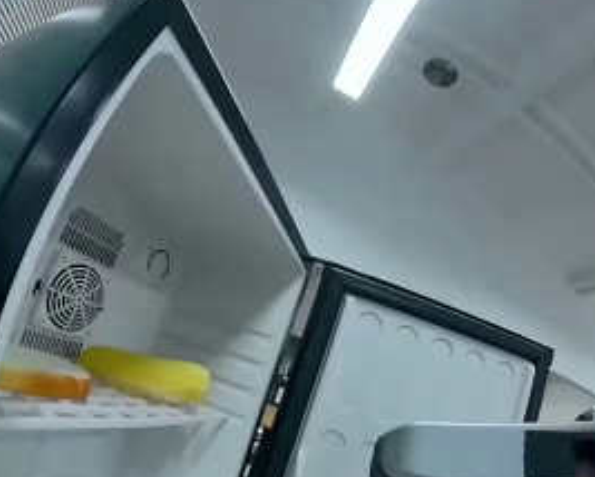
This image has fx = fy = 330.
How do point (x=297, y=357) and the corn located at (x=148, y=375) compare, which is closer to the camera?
the corn located at (x=148, y=375)

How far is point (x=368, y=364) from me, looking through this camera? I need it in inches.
approx. 17.3 inches

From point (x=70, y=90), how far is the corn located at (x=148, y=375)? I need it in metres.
approx. 0.302 metres

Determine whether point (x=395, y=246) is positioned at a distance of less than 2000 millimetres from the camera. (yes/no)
no

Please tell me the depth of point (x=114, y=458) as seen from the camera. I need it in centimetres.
approx. 39.8 centimetres

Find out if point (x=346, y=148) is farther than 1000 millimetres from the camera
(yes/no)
yes

